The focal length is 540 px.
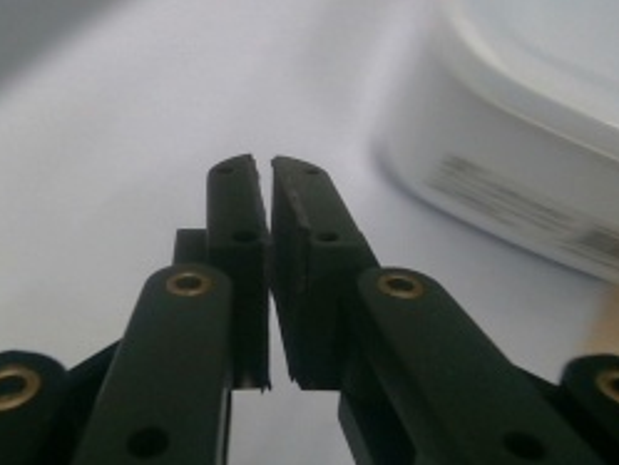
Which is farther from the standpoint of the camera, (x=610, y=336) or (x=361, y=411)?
(x=610, y=336)

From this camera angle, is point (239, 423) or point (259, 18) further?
point (259, 18)

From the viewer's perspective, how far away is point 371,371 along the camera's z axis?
2.87 inches

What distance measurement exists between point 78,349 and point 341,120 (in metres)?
0.115

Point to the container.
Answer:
(570, 152)

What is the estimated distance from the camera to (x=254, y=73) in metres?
0.194

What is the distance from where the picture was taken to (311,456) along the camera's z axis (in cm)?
14.0

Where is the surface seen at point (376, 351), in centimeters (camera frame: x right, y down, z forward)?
(0.8, 1.5, 7.0)

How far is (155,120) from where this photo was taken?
0.576ft

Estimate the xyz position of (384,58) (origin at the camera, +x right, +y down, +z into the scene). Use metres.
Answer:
(0.028, -0.067, 0.211)

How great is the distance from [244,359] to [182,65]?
0.137 m

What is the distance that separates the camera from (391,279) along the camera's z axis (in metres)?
0.080

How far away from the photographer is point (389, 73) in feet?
0.681

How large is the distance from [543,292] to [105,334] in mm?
132

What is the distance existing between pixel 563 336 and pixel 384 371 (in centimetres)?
12.5

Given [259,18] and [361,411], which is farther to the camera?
[259,18]

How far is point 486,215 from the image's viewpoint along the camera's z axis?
0.577 ft

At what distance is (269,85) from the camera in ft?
0.633
